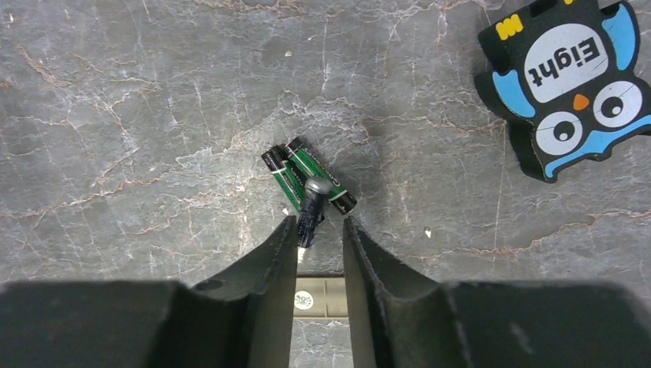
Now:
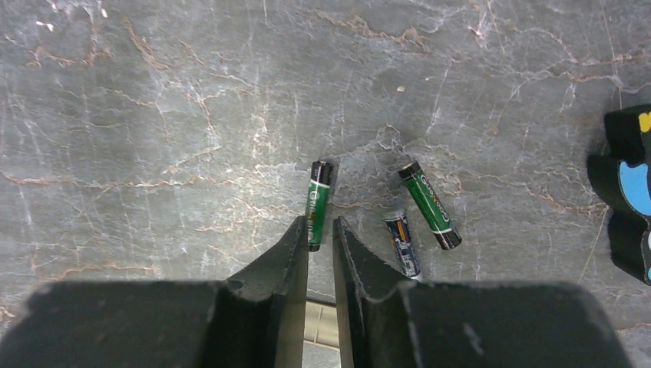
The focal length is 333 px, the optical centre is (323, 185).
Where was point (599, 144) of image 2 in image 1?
[481, 64]
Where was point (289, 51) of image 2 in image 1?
[178, 42]
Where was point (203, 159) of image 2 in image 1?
[125, 164]
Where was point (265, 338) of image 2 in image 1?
on the gripper
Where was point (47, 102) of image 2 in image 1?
out of view
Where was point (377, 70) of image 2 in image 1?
[262, 41]
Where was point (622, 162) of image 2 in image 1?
[494, 73]
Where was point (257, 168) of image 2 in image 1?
[177, 160]
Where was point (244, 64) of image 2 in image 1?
[140, 64]
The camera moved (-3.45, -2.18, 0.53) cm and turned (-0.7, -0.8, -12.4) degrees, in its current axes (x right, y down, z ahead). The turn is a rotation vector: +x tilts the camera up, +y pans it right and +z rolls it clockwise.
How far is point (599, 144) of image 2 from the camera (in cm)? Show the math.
Same point in image 1: (481, 64)
Lens distortion: small
With the camera's turn undone = (481, 64) rotated by (0.7, 0.8, 12.4) degrees = (510, 96)
Disparity in x = 510 - 599 = -89 px
Pixels from centre = 510 - 323 = 187 px
Depth = (focal length × move right - pixels from centre × move ahead) / disparity = (333 × (-3.45) - 187 × 0.53) / (-89) = (-1148.85 - 99.11) / (-89) = -1247.96 / (-89) = 14.0 cm
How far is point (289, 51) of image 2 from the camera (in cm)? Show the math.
Same point in image 1: (178, 42)
Lens distortion: small
With the camera's turn undone = (178, 42) rotated by (0.7, 0.8, 12.4) degrees = (217, 11)
Disparity in x = 217 - 289 = -72 px
Pixels from centre = 217 - 323 = -106 px
Depth = (focal length × move right - pixels from centre × move ahead) / disparity = (333 × (-3.45) - (-106) × 0.53) / (-72) = (-1148.85 - (-56.18)) / (-72) = -1092.67 / (-72) = 15.2 cm
